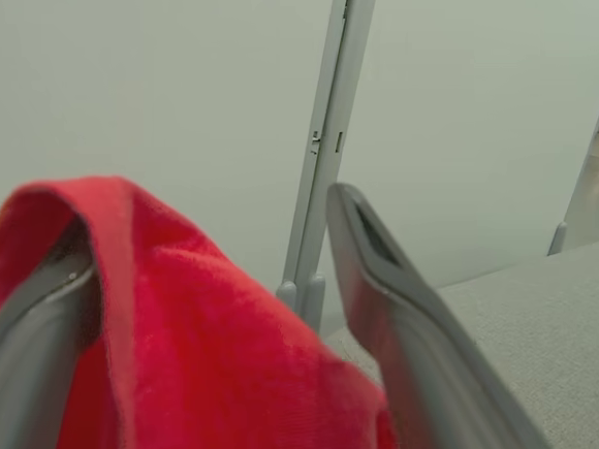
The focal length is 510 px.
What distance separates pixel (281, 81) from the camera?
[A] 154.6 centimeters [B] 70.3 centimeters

B

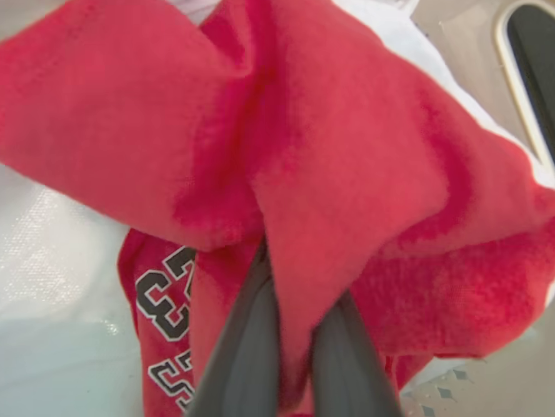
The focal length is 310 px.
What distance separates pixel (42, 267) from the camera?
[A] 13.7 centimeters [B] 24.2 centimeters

A

